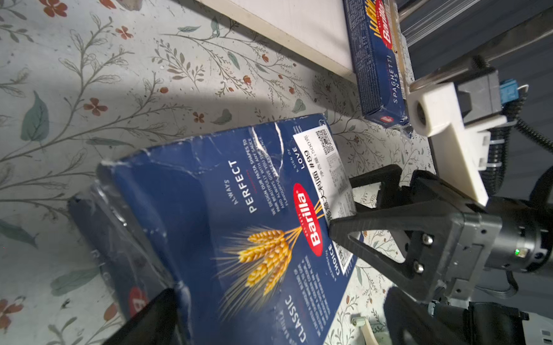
depth to the surface at [158, 75] ... 21.4cm.
depth to the surface at [37, 83] ... 16.2cm.
depth to the surface at [122, 146] ... 18.4cm.
depth to the surface at [89, 265] ... 15.7cm.
depth to the surface at [77, 65] ... 17.8cm.
depth to the surface at [104, 103] ... 18.3cm.
measured distance the surface at [44, 47] to the surface at [37, 83] ... 2.8cm.
lens-to-surface at [44, 47] distance ... 16.8cm.
